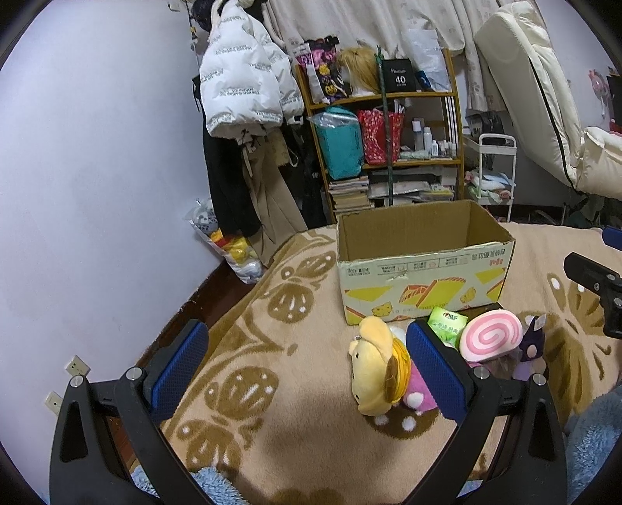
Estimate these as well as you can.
From the viewpoint of this photo, the surface at 390,114 is 86.6 cm away.
Between the surface at 484,337 and the surface at 446,173, the one that lies farther from the camera is the surface at 446,173.
Comparing the surface at 264,437 with the surface at 113,292, the object at greater depth is the surface at 113,292.
As for the surface at 374,160 and the surface at 261,407, the farther away is the surface at 374,160.
A straight line from the surface at 446,173 to the surface at 374,160 would be 38.1 cm long.
The distance of the surface at 261,407 from the surface at 390,114 is about 108.2 cm.
